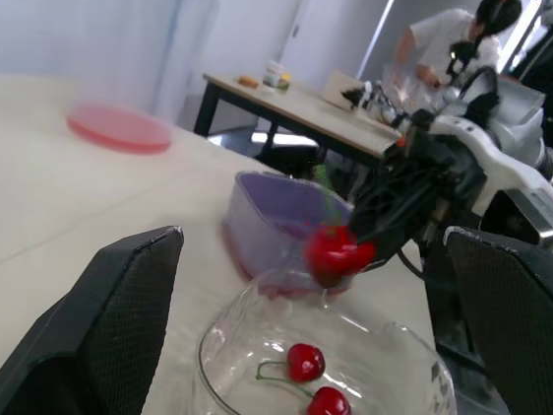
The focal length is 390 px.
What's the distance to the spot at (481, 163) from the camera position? 227 millimeters
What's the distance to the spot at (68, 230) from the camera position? 366 millimeters
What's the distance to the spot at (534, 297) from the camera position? 66 millimeters
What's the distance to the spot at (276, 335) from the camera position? 334 millimeters
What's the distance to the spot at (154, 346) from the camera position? 81 millimeters
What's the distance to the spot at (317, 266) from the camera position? 183 millimeters
